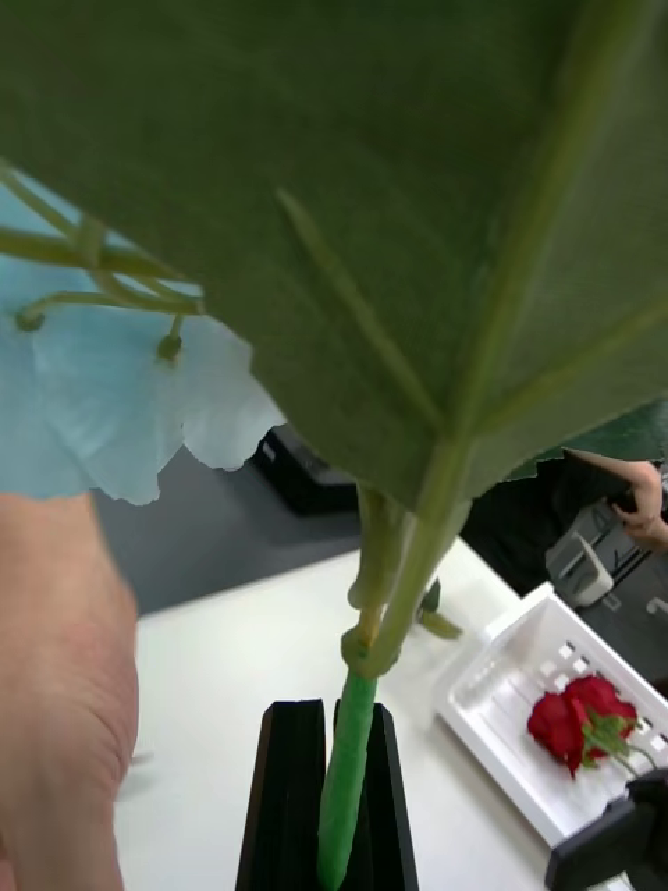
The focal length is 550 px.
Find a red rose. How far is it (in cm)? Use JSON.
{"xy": [557, 726], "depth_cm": 64.1}
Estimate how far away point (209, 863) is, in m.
0.390
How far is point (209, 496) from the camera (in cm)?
210.2
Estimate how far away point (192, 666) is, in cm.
51.6
